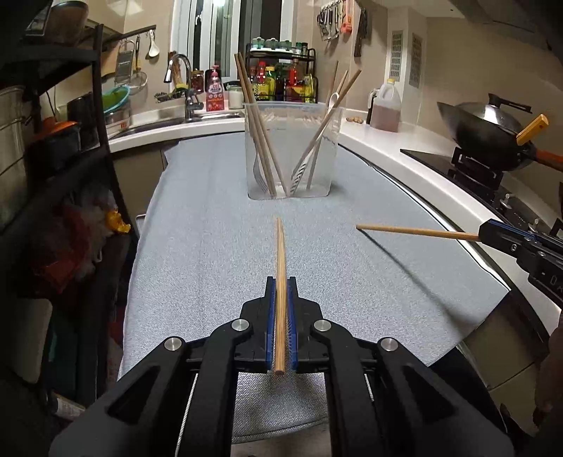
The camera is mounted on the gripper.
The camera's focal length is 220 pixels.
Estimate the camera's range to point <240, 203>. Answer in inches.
The depth is 13.1 in.
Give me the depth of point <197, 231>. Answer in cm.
It's roughly 27.2 cm from the lens.
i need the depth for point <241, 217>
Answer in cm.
About 30.4 cm from the camera.
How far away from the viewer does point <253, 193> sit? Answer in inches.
13.4 in or so.
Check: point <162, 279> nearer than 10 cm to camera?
No
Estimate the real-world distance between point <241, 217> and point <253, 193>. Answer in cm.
5.7 cm or so.
